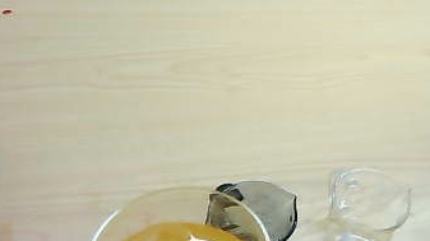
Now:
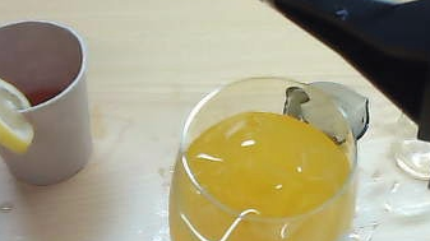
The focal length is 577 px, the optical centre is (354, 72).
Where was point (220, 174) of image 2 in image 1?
out of view
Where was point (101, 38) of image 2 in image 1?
[16, 148]
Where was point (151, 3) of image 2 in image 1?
[71, 108]
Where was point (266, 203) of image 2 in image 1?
out of view
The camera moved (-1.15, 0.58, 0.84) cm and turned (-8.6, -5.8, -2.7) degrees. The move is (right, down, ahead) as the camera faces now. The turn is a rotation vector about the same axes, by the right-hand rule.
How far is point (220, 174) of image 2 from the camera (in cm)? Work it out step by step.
Match in image 1: out of view, so can't triangulate
Depth ~ 21.9 cm
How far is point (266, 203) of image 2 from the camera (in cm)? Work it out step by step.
Match in image 1: out of view, so can't triangulate
Depth ~ 21.5 cm
